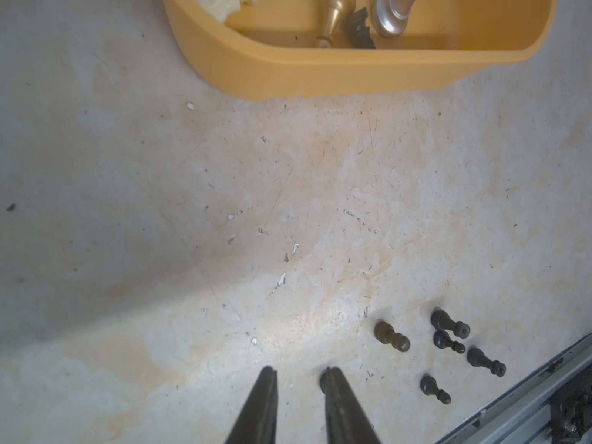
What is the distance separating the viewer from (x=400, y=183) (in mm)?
205

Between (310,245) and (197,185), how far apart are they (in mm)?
84

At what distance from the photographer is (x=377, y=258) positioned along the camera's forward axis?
199 millimetres

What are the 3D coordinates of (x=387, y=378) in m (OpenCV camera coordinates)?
(0.077, 0.123, 0.206)

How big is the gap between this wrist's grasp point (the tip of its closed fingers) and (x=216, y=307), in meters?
0.077

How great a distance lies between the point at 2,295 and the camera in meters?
0.116

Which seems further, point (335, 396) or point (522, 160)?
point (522, 160)

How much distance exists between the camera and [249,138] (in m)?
0.159

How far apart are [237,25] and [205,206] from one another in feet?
0.339

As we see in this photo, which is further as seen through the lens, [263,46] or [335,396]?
[263,46]

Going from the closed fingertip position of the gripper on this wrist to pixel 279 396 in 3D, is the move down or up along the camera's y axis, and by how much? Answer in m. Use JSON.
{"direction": "down", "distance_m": 0.061}

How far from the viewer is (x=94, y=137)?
0.423 ft

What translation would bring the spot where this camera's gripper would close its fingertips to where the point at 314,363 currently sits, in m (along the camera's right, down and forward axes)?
(0.015, 0.044, 0.086)

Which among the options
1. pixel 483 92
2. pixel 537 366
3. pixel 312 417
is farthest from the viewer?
pixel 537 366

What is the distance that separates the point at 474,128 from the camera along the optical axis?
0.236m

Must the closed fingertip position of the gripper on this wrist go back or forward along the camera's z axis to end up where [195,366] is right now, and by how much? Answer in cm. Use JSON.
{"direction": "forward", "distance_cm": 5.6}

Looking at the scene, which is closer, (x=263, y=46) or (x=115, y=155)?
(x=263, y=46)

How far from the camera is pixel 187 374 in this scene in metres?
0.148

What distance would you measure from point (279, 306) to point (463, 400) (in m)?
0.223

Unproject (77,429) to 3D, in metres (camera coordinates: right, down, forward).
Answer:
(-0.118, 0.104, 0.127)

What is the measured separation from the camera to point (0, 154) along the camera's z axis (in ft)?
0.379

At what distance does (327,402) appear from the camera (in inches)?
3.30

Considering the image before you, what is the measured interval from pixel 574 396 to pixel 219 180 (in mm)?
474

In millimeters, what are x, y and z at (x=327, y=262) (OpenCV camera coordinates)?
(23, 28, 182)

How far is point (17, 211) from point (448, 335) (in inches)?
12.17

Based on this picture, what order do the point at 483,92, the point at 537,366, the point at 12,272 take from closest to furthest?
the point at 12,272 → the point at 483,92 → the point at 537,366

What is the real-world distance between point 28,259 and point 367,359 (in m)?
0.223
